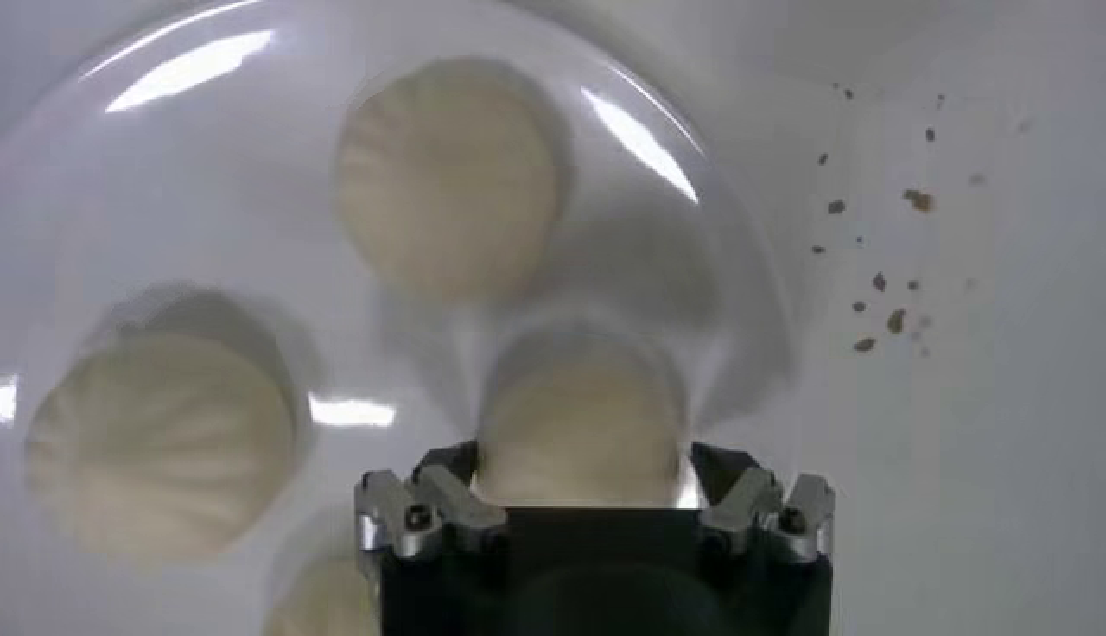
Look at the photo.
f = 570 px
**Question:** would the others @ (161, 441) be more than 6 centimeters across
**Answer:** Yep

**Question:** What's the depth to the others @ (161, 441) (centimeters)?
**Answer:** Around 21.3 centimeters

